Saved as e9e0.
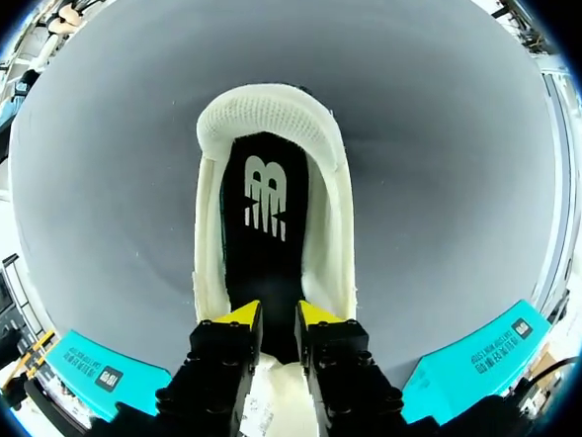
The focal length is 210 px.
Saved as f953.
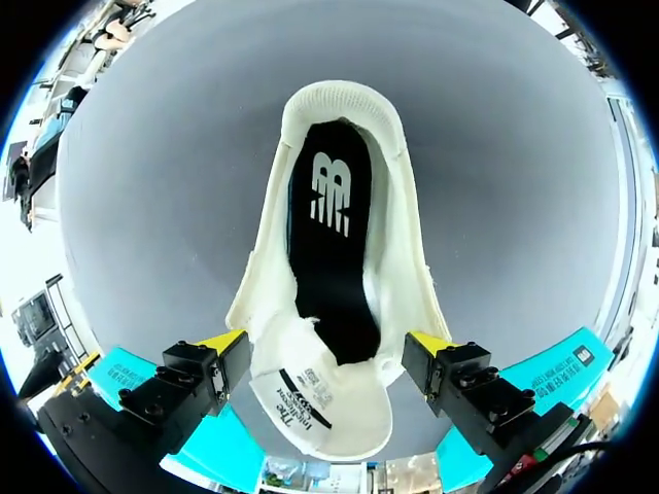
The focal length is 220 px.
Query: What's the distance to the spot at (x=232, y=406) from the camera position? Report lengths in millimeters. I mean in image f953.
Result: around 291 mm
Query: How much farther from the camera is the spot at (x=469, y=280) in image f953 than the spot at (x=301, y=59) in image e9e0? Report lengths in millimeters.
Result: 47 mm
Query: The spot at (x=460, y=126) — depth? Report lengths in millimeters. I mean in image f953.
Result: around 151 mm
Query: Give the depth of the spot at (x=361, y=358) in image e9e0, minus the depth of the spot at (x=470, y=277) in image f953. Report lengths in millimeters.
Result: -127 mm
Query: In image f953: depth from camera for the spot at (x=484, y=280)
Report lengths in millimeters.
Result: around 190 mm
